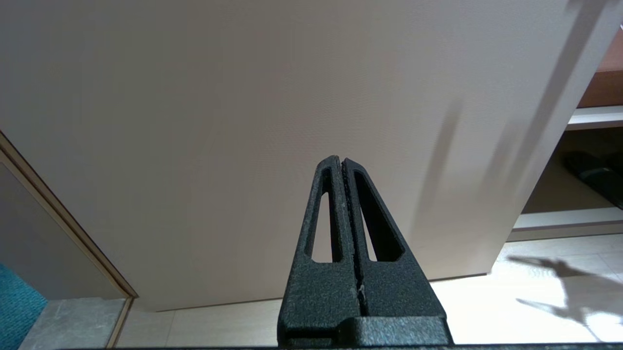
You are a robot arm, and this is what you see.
The additional distance from the camera to the surface at (49, 290), beyond the surface at (386, 15), is 421 millimetres.
The camera is separated from the surface at (351, 101) by 495 millimetres.
The surface at (85, 171) appears at a camera distance of 530 millimetres.
In this image, the depth of the surface at (501, 270) is roughly 873 millimetres.
